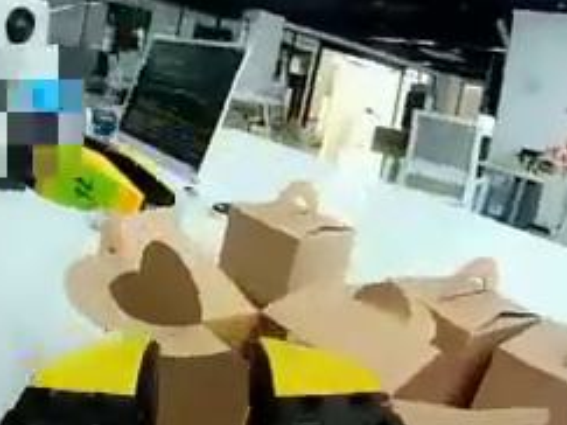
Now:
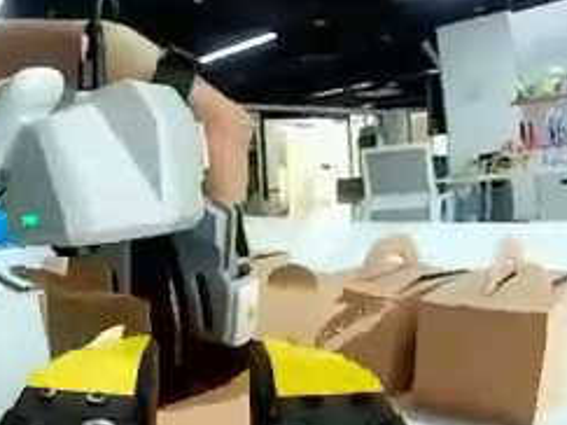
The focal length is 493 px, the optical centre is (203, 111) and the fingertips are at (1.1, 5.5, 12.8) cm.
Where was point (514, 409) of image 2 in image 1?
out of view
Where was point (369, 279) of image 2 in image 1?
[449, 299]
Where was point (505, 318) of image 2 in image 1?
out of view
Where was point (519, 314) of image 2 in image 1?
out of view
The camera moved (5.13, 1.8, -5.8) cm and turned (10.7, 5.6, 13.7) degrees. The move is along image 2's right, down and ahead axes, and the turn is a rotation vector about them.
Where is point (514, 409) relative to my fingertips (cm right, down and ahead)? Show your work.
Match in image 1: out of view, so can't triangulate
Estimated depth ≈ 21.8 cm
Right of the camera ≈ 19.3 cm
Down from the camera ≈ 18.5 cm
Offset = (right, down, depth) - fingertips = (19.3, 18.5, 21.8) - (1.1, 5.5, 12.8) = (18.2, 13.0, 9.0) cm
Between the fingers? no
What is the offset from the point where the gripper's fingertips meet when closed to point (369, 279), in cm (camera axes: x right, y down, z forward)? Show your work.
Match in image 1: (449, 299)
Lens distortion: too large to triangulate
Estimated depth ≈ 35.7 cm
Right of the camera ≈ 13.1 cm
Down from the camera ≈ 13.2 cm
Offset = (right, down, depth) - fingertips = (13.1, 13.2, 35.7) - (1.1, 5.5, 12.8) = (12.0, 7.7, 22.9) cm
Between the fingers? no
